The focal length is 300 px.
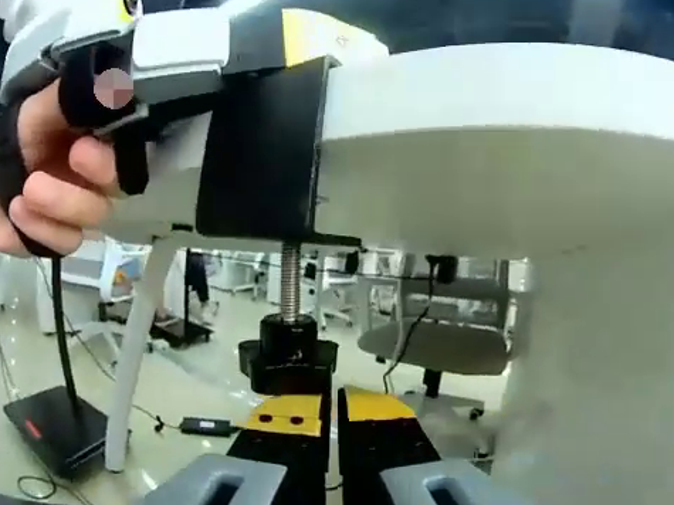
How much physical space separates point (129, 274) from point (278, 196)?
1.502 meters

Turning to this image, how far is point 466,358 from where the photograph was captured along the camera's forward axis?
769mm

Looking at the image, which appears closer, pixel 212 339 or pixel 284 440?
pixel 284 440

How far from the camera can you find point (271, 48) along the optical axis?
0.082 meters

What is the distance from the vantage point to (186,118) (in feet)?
0.362

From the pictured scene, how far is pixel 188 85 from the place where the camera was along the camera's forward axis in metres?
0.081

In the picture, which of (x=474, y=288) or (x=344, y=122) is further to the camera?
(x=474, y=288)

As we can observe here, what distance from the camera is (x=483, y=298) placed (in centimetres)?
109.8

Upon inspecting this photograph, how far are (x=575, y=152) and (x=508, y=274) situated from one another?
1.182 meters

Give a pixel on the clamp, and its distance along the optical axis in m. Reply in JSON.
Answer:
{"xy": [263, 155], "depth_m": 0.080}

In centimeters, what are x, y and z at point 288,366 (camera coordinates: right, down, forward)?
(-1.6, 3.9, 9.5)

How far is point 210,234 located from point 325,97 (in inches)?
2.22

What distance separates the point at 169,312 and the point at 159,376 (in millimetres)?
809

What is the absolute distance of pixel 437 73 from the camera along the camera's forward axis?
0.059 metres

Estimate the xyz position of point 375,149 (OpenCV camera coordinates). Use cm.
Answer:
(1.0, -2.7, 7.6)

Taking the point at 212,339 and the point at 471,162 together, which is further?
the point at 212,339

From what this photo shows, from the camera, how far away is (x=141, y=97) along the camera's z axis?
0.077 metres

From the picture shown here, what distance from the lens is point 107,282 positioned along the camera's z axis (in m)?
1.043
